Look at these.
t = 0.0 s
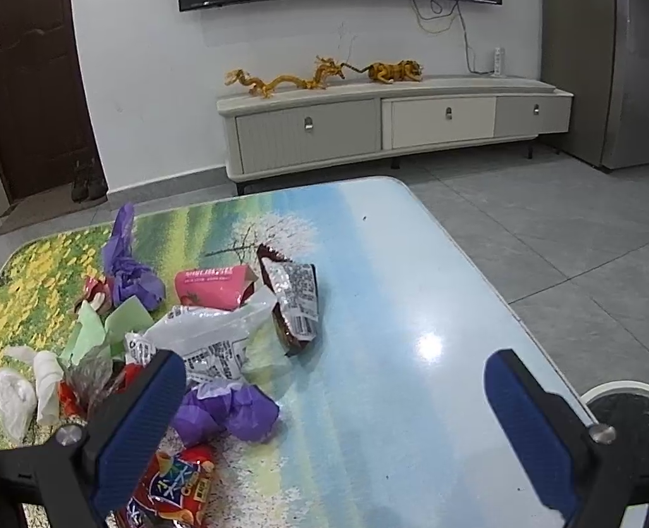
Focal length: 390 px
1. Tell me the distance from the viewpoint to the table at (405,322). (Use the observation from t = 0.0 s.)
Roughly 29.8 cm.
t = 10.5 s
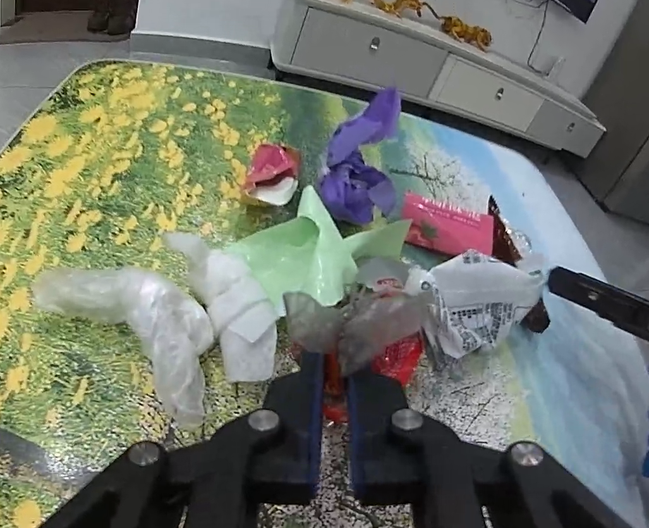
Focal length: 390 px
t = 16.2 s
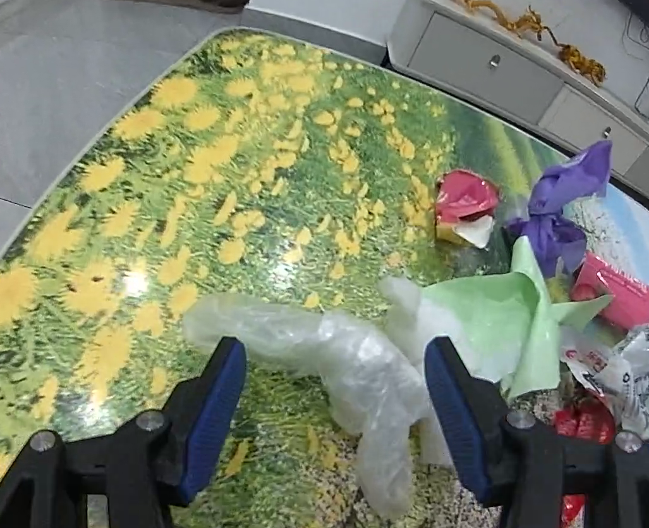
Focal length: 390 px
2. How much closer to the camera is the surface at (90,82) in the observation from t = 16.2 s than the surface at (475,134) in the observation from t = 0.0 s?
73.1 cm.
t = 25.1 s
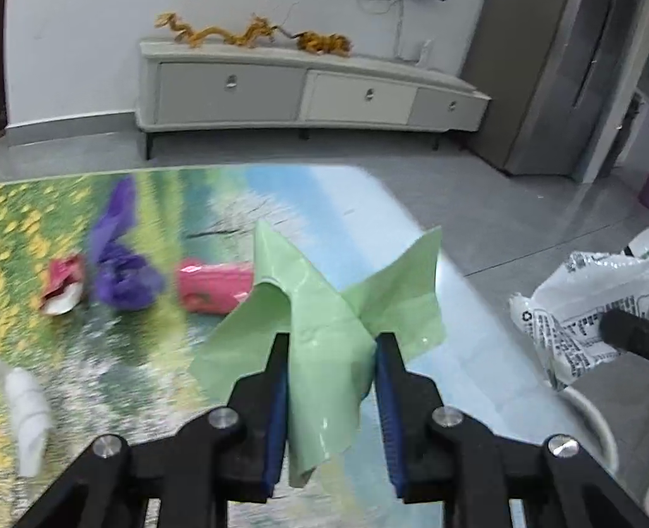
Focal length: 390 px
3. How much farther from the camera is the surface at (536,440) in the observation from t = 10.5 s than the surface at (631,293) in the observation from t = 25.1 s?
5.0 cm.
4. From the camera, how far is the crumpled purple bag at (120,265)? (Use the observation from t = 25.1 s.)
Roughly 24.4 cm.
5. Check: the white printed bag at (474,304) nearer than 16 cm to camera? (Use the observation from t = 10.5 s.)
No.
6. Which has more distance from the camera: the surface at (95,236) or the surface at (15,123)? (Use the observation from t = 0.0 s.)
The surface at (15,123).
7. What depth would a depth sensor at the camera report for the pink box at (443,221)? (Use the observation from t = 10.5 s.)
Roughly 26.1 cm.
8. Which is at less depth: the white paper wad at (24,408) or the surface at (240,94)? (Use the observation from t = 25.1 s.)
The white paper wad at (24,408).
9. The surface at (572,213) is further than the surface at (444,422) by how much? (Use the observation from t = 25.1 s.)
Roughly 181.6 cm.
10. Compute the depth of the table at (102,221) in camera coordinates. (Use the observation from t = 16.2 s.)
Roughly 16.2 cm.
